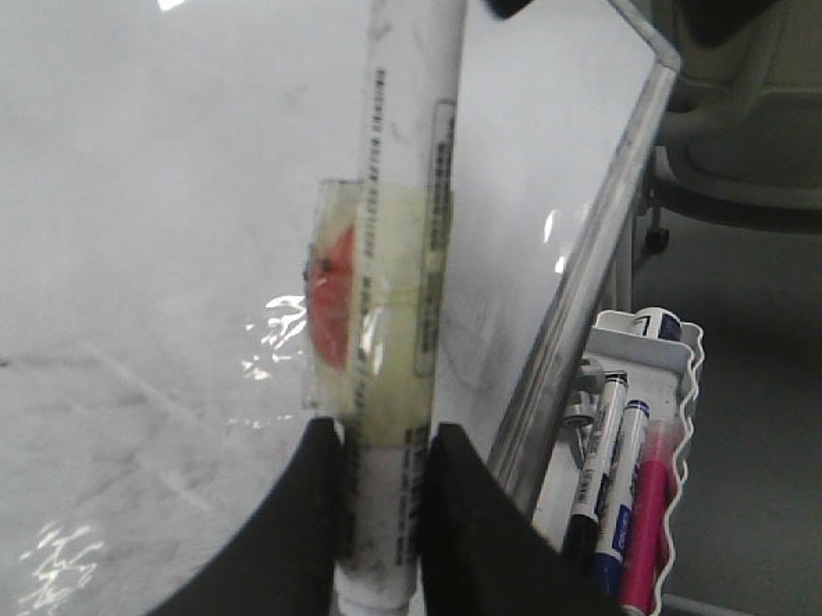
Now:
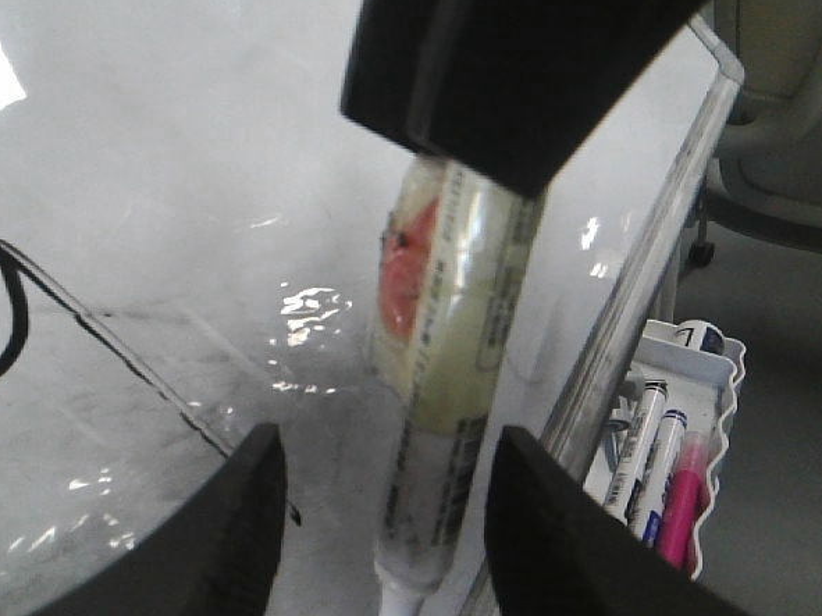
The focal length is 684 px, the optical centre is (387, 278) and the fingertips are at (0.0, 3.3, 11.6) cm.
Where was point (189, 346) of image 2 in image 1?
[99, 391]
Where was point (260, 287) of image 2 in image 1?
[178, 317]
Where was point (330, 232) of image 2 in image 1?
[254, 252]
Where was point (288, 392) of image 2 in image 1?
[215, 430]
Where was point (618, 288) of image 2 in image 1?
[564, 284]
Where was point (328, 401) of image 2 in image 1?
[261, 433]
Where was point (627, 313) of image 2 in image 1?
[575, 309]
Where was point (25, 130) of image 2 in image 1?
out of view
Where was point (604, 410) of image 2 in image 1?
[557, 410]
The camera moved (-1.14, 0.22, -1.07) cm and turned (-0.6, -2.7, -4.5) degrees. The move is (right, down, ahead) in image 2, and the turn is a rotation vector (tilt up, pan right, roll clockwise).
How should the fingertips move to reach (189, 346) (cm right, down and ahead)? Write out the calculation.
Same point in image 1: (99, 391)
Lens distortion: small
With the camera's turn undone = (99, 391) rotated by (0.6, 2.7, 4.5) degrees = (129, 360)
Shift in x = 129 - 189 = -60 px
Pixels from centre = 129 - 387 = -258 px
Depth = (focal length * move right - pixels from centre * move ahead) / shift = (684 * (-1.14) - (-258) * (-1.07)) / (-60) = (-779.76 - 276.06) / (-60) = -1055.82 / (-60) = 17.6 cm
Right of the camera = (x - centre x) * depth / focal length = (189 - 387) * 17.6 / 684 = -5.1 cm
Down from the camera = (y - centre y) * depth / focal length = (346 - 278) * 17.6 / 684 = 1.7 cm
Offset = (right, down, depth) - fingertips = (-5.1, 1.7, 17.6) - (0.0, 3.3, 11.6) = (-5.1, -1.6, 6.0) cm
Would the fingertips close on that exact spot? no
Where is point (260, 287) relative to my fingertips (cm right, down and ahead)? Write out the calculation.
Same point in image 1: (178, 317)
Lens distortion: small
With the camera's turn undone = (178, 317) rotated by (0.6, 2.7, 4.5) degrees = (211, 294)
Shift in x = 211 - 260 = -49 px
Pixels from centre = 211 - 387 = -176 px
Depth = (focal length * move right - pixels from centre * move ahead) / shift = (684 * (-1.14) - (-176) * (-1.07)) / (-49) = (-779.76 - 188.32) / (-49) = -968.08 / (-49) = 19.8 cm
Right of the camera = (x - centre x) * depth / focal length = (260 - 387) * 19.8 / 684 = -3.7 cm
Down from the camera = (y - centre y) * depth / focal length = (287 - 278) * 19.8 / 684 = 0.3 cm
Offset = (right, down, depth) - fingertips = (-3.7, 0.3, 19.8) - (0.0, 3.3, 11.6) = (-3.7, -3.0, 8.2) cm
Would the fingertips close on that exact spot? no
